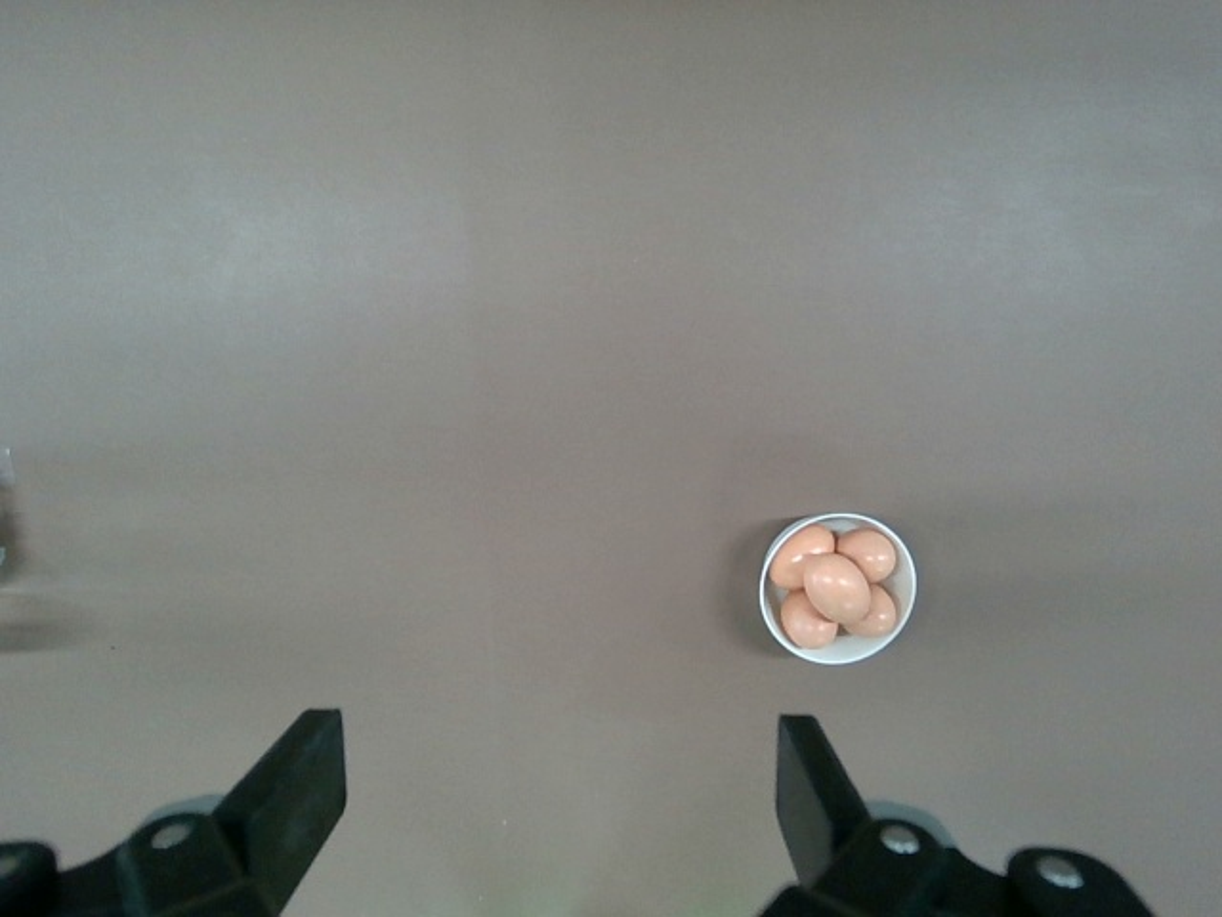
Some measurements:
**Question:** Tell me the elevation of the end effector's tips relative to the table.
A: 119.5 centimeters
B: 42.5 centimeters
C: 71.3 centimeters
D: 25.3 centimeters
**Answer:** B

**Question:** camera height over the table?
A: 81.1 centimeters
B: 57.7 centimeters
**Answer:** B

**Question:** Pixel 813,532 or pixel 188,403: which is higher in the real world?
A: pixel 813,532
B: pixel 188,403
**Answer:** A

